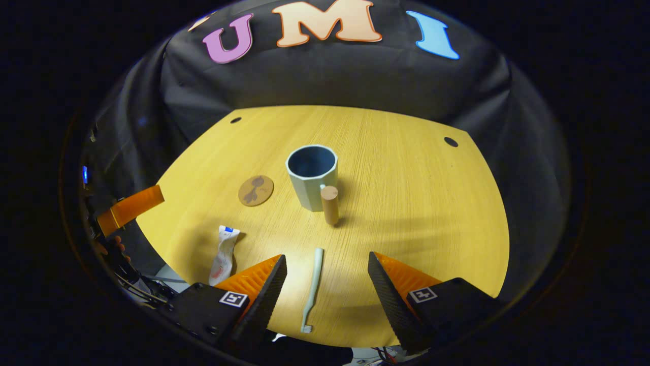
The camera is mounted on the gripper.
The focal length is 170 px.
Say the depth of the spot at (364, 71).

0.436m.

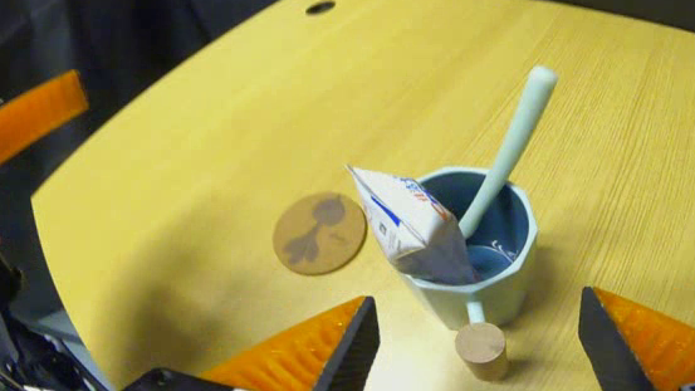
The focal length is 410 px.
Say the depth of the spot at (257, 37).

0.643m.

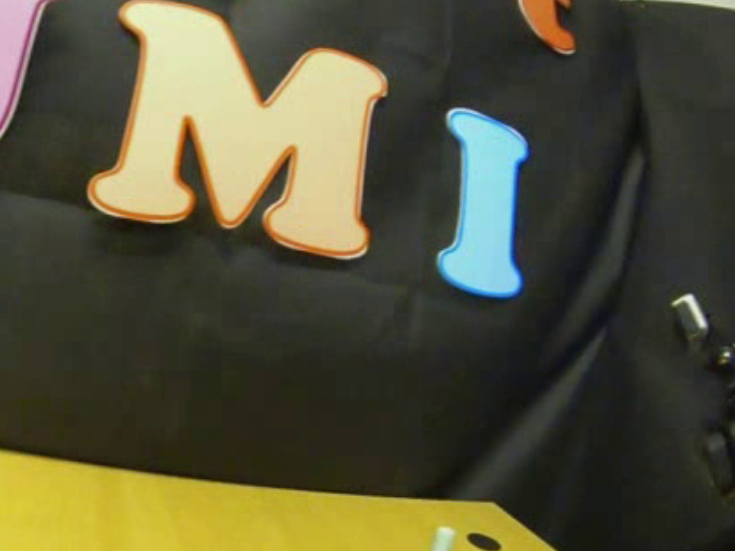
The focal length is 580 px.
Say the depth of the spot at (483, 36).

0.861m.

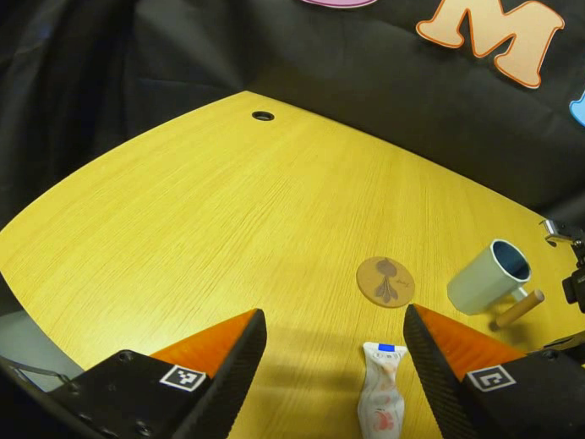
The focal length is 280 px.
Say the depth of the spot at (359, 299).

0.294m.

